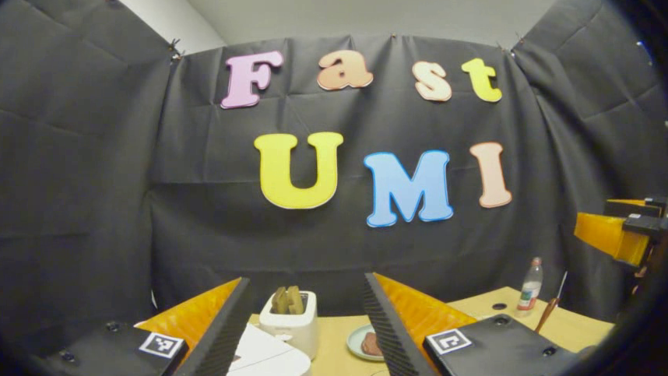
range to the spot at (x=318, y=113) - 100.1 cm
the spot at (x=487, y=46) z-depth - 102.8 cm
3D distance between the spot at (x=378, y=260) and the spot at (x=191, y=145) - 98.7 cm
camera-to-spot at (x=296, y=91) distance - 103.0 cm
